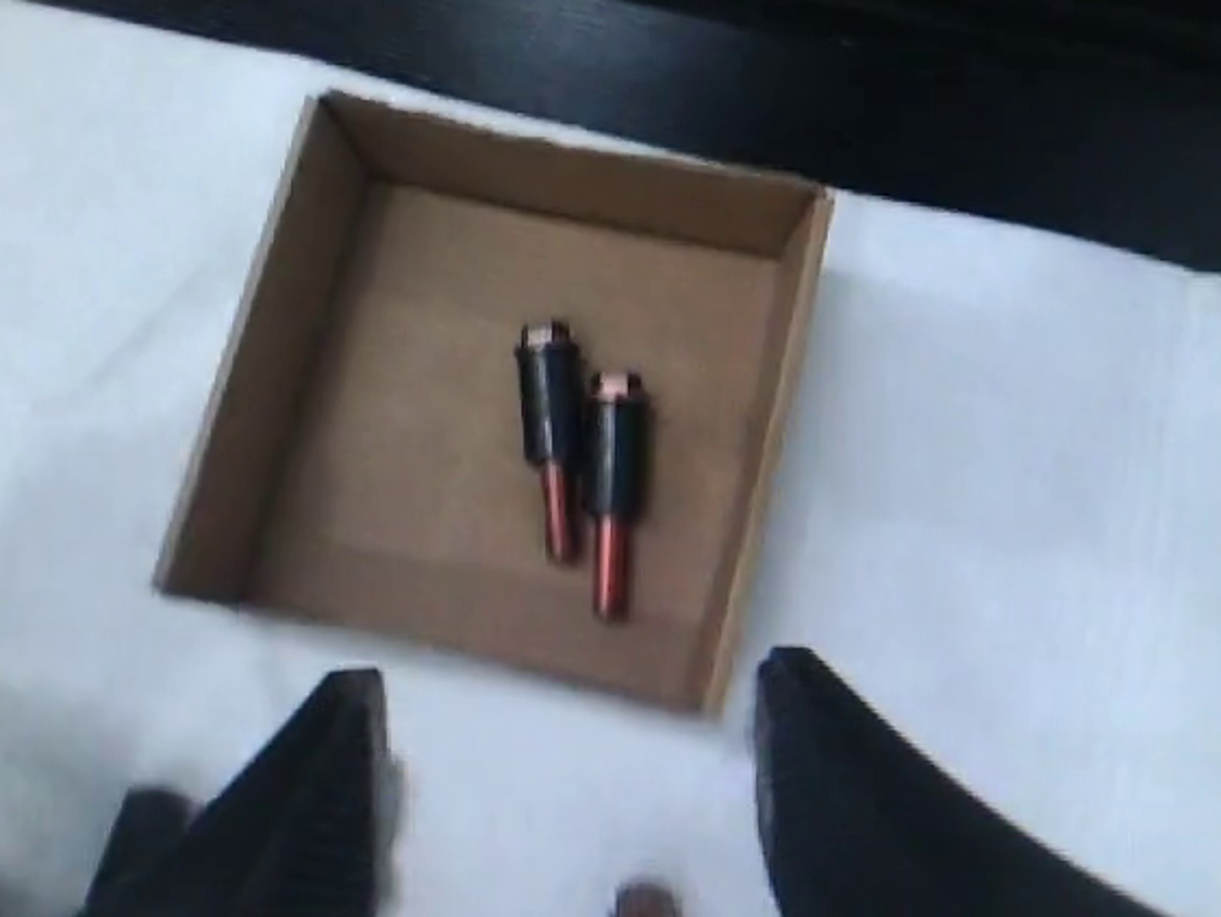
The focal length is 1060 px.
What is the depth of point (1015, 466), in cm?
29.6
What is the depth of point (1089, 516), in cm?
29.3
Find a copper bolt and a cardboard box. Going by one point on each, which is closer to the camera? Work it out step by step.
Copper bolt: pixel (646, 913), depth: about 27.8 cm
Cardboard box: pixel (361, 485), depth: about 30.7 cm
Compare the depths: 27.8 < 30.7
Closer: copper bolt
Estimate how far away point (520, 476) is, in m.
0.31
